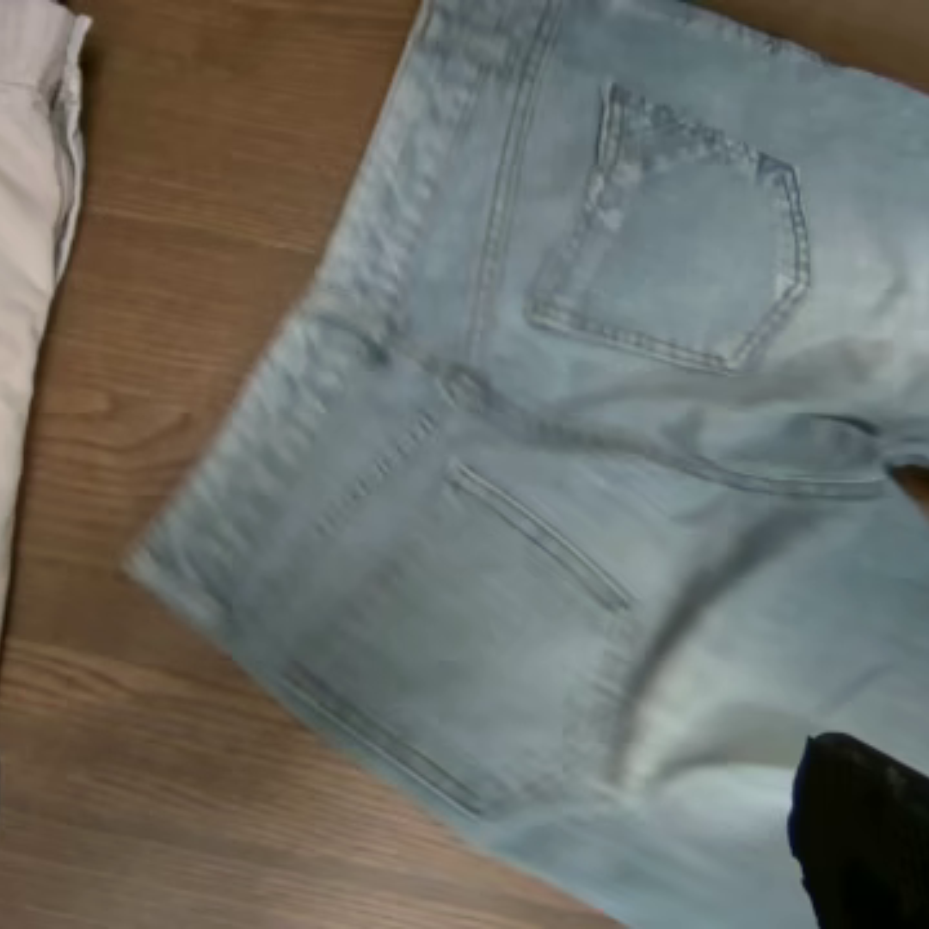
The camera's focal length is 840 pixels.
how far ahead along the gripper direction is the denim seen at [716, 285]
Answer in a sentence.
Projected onto the approach axis, the distance from the fingertips to the denim seen at [716, 285] comes to 33.9cm.

Could you tell me how far to the left or right the denim seen at [716, 285] is from the fingers? Answer in a sentence.
The lateral offset of the denim seen at [716, 285] from the gripper fingertips is 15.5cm right.

